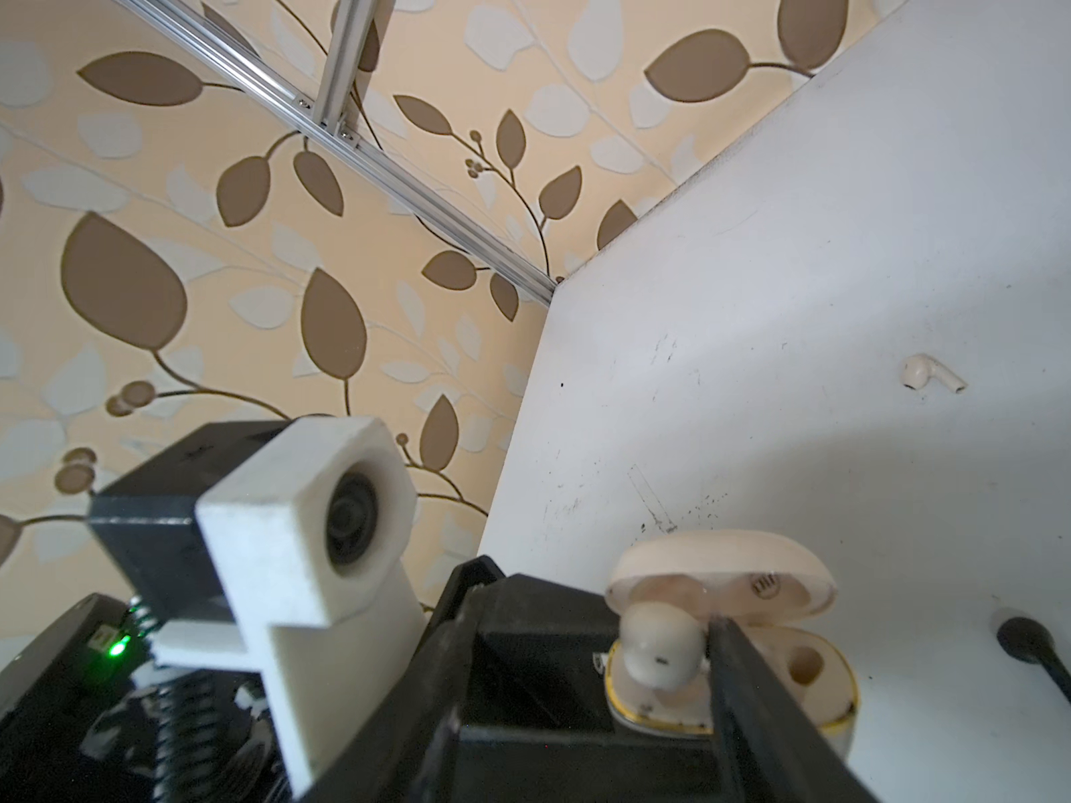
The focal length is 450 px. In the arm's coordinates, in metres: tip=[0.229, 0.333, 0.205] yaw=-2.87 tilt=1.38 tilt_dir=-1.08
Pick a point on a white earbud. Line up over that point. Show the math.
White earbud: pixel (661, 650)
Going straight down, the gripper lands at: (628, 660)
Offset right in the picture ≈ 0.010 m
Offset up in the picture ≈ -0.001 m
Picture right, in the arm's axes = (cos(yaw), sin(yaw)) = (cos(-2.87), sin(-2.87)) = (-0.963, -0.268)
Picture up, in the arm's axes = (-sin(yaw), cos(yaw)) = (0.268, -0.963)
Move = offset right * picture right + offset up * picture up = 0.010 * (-0.963, -0.268) + (-0.001) * (0.268, -0.963) = (-0.010, -0.002) m
Goal = tip + move = (0.229, 0.333) + (-0.010, -0.002) = (0.219, 0.331) m
Distance to move = sqrt((-0.010)^2 + (-0.002)^2) = 0.010 m
Lined up before moving (within 0.02 m)? 0.010 < 0.02, so yes
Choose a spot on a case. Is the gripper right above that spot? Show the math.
Case: pixel (825, 694)
Going straight down, the gripper lands at: (628, 660)
Offset right in the picture ≈ 0.029 m
Offset up in the picture ≈ -0.008 m
Picture right, in the arm's axes = (cos(yaw), sin(yaw)) = (cos(-2.87), sin(-2.87)) = (-0.963, -0.268)
Picture up, in the arm's axes = (-sin(yaw), cos(yaw)) = (0.268, -0.963)
Move = offset right * picture right + offset up * picture up = 0.029 * (-0.963, -0.268) + (-0.008) * (0.268, -0.963) = (-0.030, 0.000) m
Goal = tip + move = (0.229, 0.333) + (-0.030, 0.000) = (0.199, 0.333) m
Distance to move = sqrt((-0.030)^2 + 0.000^2) = 0.030 m
Lined up (within 0.02 m)? 0.030 >= 0.02, so no
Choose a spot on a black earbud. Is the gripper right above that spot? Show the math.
Black earbud: pixel (1042, 654)
Going straight down, the gripper lands at: (628, 660)
Offset right in the picture ≈ 0.049 m
Offset up in the picture ≈ 0.023 m
Picture right, in the arm's axes = (cos(yaw), sin(yaw)) = (cos(-2.87), sin(-2.87)) = (-0.963, -0.268)
Picture up, in the arm's axes = (-sin(yaw), cos(yaw)) = (0.268, -0.963)
Move = offset right * picture right + offset up * picture up = 0.049 * (-0.963, -0.268) + 0.023 * (0.268, -0.963) = (-0.041, -0.035) m
Goal = tip + move = (0.229, 0.333) + (-0.041, -0.035) = (0.188, 0.298) m
Distance to move = sqrt((-0.041)^2 + (-0.035)^2) = 0.054 m
Lined up (within 0.02 m)? 0.054 >= 0.02, so no
